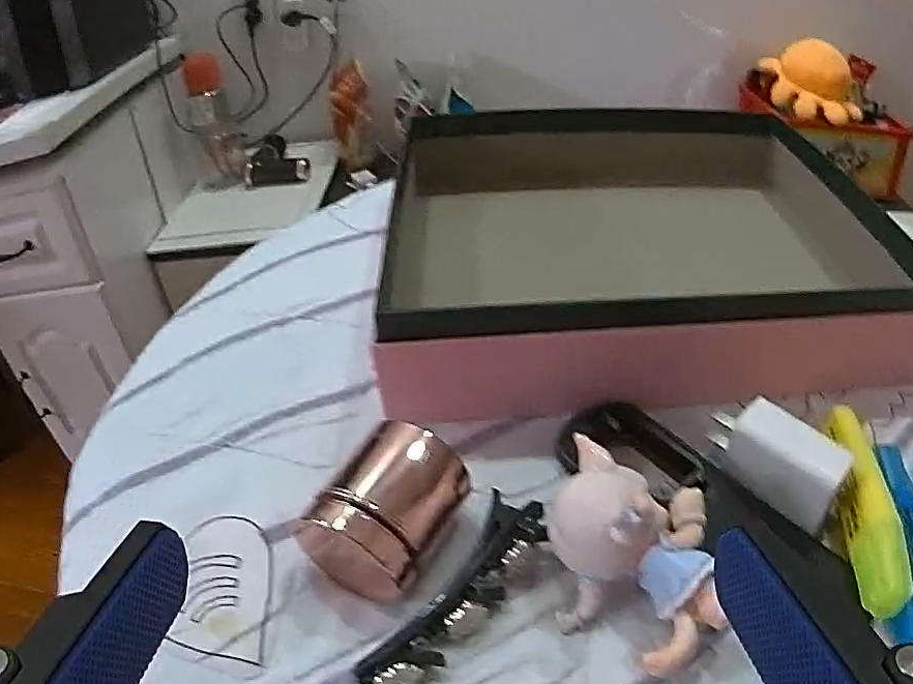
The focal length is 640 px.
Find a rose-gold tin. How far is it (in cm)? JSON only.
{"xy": [382, 527], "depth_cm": 20.1}
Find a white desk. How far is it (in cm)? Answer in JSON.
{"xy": [24, 219], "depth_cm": 78.4}
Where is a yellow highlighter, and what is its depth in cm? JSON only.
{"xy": [869, 531], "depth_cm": 18.7}
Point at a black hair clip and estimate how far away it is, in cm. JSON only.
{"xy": [455, 604], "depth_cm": 20.0}
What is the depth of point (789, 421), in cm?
22.1
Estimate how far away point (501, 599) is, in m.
0.208
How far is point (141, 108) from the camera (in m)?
0.978
